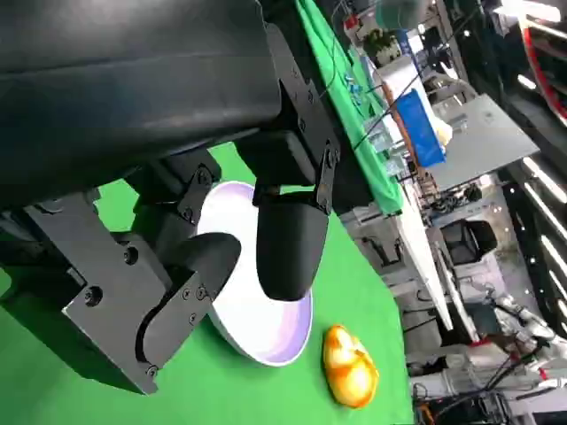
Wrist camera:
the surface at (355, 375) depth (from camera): 1.4 feet
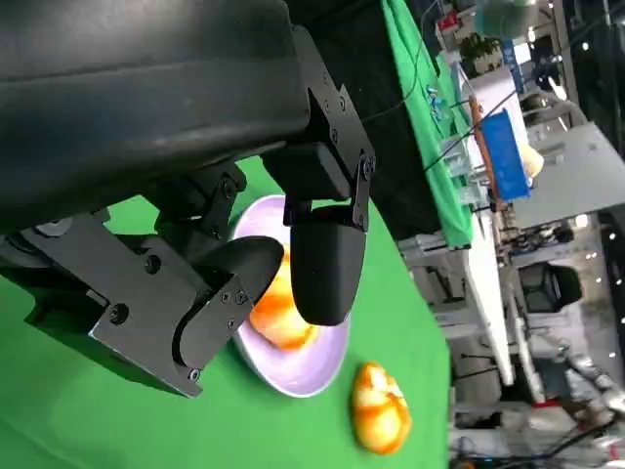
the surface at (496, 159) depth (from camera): 3.3 feet
